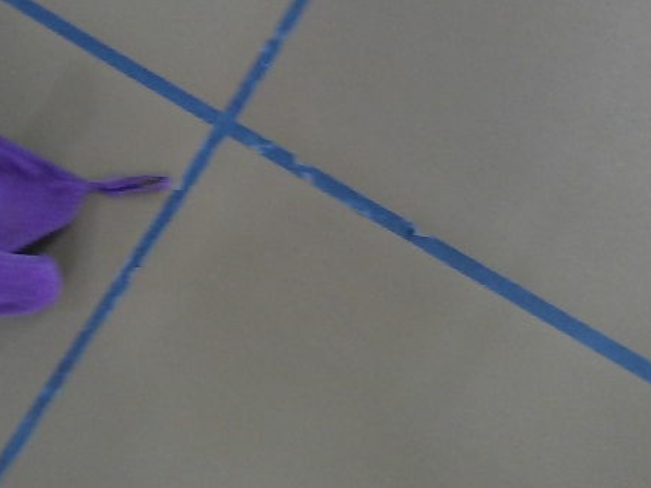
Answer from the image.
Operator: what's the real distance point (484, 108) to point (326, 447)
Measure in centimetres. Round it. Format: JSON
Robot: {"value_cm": 21}
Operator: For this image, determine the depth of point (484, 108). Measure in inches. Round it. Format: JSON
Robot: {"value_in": 15}
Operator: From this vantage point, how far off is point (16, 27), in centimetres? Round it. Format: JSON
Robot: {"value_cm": 42}
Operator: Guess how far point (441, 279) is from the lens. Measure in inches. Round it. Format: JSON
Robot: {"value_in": 15}
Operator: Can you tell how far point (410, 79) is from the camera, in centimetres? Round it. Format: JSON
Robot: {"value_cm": 39}
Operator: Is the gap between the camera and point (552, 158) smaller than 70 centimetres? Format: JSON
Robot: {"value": true}
